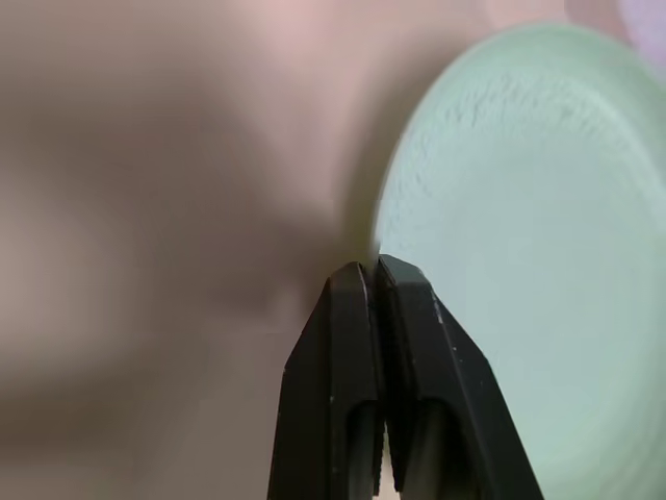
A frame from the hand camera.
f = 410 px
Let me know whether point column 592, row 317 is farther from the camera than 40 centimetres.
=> No.
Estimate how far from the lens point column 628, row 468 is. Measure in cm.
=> 16.1 centimetres.
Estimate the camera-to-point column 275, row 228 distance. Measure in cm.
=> 11.0 centimetres.
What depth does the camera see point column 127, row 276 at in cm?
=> 8.9 centimetres.
